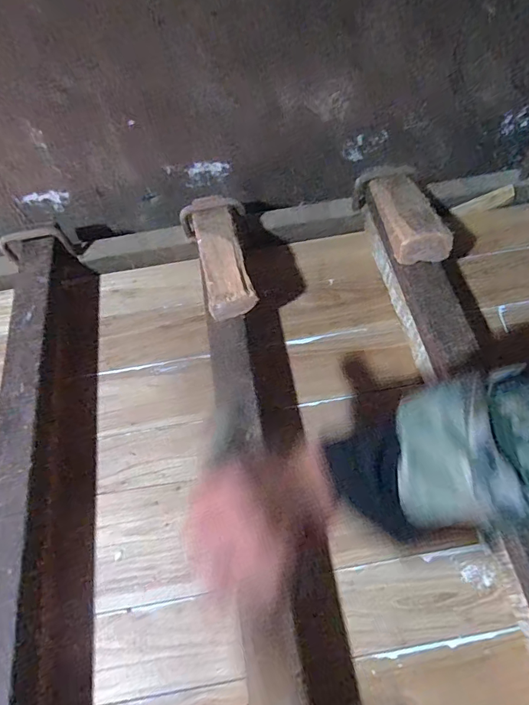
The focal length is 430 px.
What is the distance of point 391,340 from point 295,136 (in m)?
0.425

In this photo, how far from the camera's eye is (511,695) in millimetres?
477

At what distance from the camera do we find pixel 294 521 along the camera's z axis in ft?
1.015

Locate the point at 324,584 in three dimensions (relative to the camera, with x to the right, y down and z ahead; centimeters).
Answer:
(7.4, 28.7, 53.3)

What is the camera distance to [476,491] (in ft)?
0.928

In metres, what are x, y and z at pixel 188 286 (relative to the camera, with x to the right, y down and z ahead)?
(-0.138, -0.120, 0.781)

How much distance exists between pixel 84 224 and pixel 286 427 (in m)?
0.590

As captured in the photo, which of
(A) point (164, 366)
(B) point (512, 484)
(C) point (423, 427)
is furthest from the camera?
(A) point (164, 366)

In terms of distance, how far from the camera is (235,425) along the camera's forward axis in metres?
0.575

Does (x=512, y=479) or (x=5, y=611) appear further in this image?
(x=5, y=611)

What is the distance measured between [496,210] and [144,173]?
0.662 m

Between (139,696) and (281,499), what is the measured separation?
0.377 meters

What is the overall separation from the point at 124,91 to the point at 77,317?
1.197 feet

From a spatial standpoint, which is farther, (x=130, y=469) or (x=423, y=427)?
(x=130, y=469)

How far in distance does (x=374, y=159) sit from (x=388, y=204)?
225 millimetres

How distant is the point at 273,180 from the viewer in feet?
2.860

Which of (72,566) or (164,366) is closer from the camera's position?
(72,566)

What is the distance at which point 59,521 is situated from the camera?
1.866 ft

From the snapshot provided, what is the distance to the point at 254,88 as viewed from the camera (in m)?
0.705

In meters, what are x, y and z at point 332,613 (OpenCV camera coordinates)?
(0.082, 0.316, 0.519)

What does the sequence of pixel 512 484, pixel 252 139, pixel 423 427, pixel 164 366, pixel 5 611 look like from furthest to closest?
pixel 252 139 > pixel 164 366 > pixel 5 611 > pixel 423 427 > pixel 512 484

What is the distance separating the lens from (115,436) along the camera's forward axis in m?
0.646

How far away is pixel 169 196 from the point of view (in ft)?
2.789
